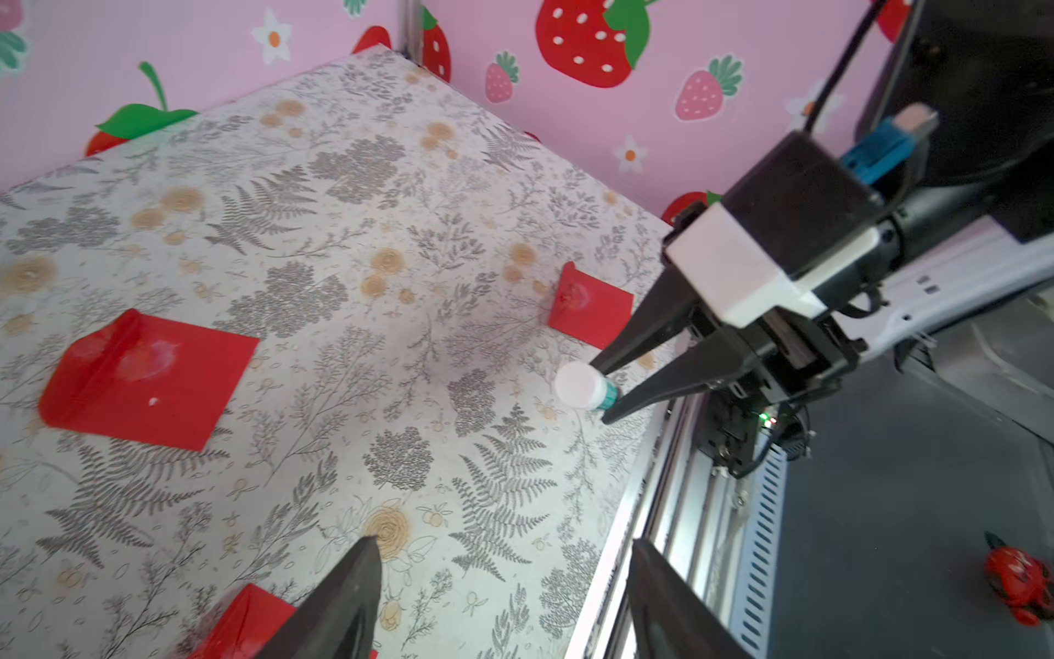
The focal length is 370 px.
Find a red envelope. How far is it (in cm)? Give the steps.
Pixel: (144, 380)
Opposite edges: (133, 440), (161, 319)
Size in the image = √((161 - 133)² + (440 - 319)²) = 124 px
Actual size ≈ 11.0 cm
Depth = focal length · actual size / size in the image = 370 · 11.0 / 124 = 32.8 cm
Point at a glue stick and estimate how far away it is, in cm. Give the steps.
Pixel: (583, 387)
Opposite edges: (572, 407), (596, 370)
Size in the image = √((596 - 572)² + (407 - 370)²) = 44 px
Actual size ≈ 2.1 cm
Depth = focal length · actual size / size in the image = 370 · 2.1 / 44 = 17.7 cm
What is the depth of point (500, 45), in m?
0.661
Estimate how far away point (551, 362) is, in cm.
43.5
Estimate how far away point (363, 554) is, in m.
0.085
